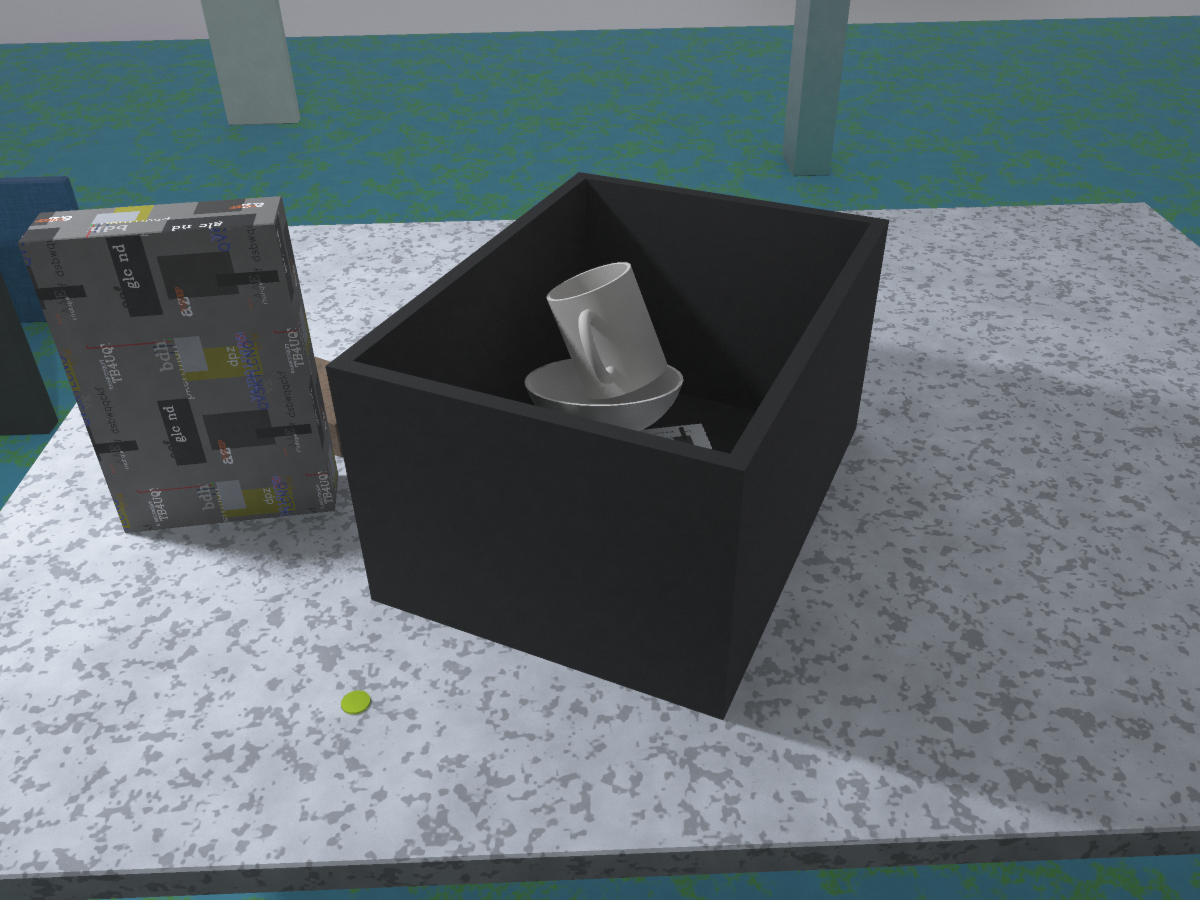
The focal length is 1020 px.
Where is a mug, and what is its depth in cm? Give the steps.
Location: (607, 331)
Endpoints: (567, 348), (648, 315)
Span in pixels = sqrt((648 - 567)^2 + (348 - 315)^2) = 87 px
Physical span: about 7.3 cm
Distance = focal length * physical span / span in pixels = 1020 * 7.3 / 87 = 85.6 cm
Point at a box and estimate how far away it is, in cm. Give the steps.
Location: (188, 358)
Endpoints: (147, 205), (211, 523)
Span in pixels = sqrt((211 - 147)^2 + (523 - 205)^2) = 324 px
Physical span: about 28.0 cm
Distance = focal length * physical span / span in pixels = 1020 * 28.0 / 324 = 88.1 cm
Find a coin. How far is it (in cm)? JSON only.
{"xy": [355, 702], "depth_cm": 73.9}
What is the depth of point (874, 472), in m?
0.96
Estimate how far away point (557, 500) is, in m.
0.68
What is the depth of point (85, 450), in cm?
100.6
